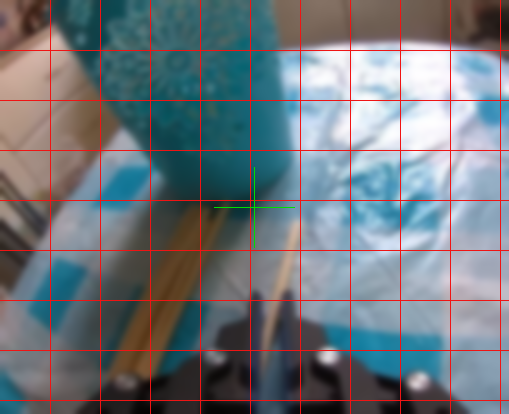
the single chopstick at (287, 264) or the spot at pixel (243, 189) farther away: spot at pixel (243, 189)
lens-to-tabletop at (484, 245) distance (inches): 4.3
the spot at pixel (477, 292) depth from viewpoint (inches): 3.8
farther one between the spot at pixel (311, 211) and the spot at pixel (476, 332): spot at pixel (311, 211)
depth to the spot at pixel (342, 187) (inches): 6.5
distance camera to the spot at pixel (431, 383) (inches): 2.2
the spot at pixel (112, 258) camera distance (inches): 7.3
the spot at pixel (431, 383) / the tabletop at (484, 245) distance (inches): 3.6
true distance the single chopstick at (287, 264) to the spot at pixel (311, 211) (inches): 1.5
